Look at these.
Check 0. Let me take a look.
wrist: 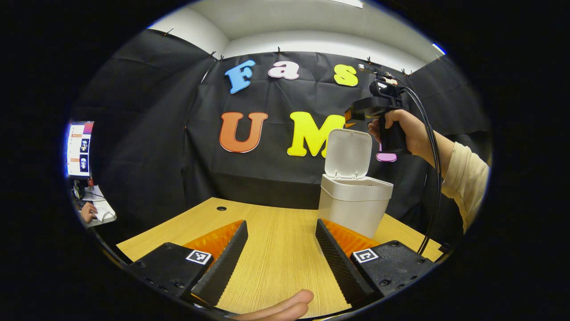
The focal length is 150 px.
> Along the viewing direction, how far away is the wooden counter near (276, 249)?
0.364 m
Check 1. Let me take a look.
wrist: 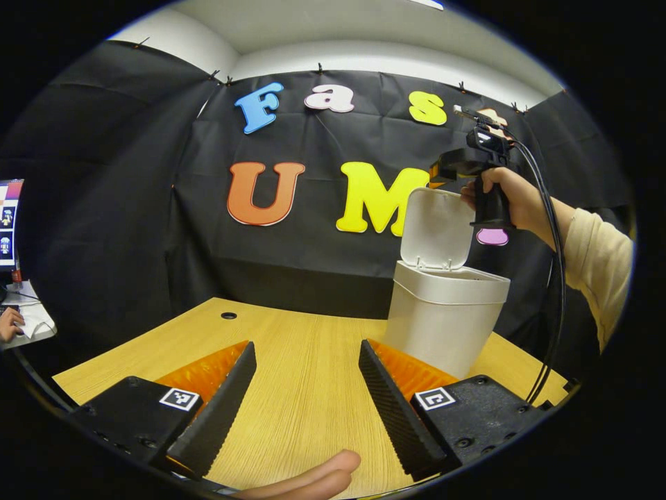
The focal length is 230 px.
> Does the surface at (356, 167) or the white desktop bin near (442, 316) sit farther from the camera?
the surface at (356, 167)
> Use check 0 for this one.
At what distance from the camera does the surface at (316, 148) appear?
0.757 m
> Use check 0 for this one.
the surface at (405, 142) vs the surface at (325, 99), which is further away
the surface at (325, 99)
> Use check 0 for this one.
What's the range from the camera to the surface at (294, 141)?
0.761 m
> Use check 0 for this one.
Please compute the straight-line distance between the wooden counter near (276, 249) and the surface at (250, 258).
0.093 m
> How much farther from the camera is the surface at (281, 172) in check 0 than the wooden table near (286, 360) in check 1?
0.330 m
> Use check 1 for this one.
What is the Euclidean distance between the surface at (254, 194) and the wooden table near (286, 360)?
0.617 m
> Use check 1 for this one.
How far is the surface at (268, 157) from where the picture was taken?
0.738 m
